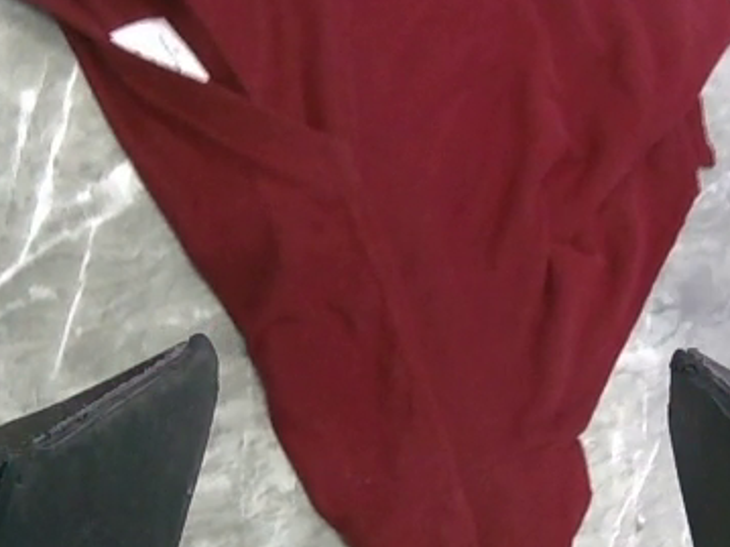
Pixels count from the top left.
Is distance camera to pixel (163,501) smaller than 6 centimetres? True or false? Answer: false
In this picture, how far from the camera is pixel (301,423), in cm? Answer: ~33.9 centimetres
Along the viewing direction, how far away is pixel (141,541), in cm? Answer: ~12.2 centimetres
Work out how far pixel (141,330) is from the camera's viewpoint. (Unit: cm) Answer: ~32.0 centimetres
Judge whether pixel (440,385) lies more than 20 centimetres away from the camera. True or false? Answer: true
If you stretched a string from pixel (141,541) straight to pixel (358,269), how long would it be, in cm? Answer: ~25.1 centimetres
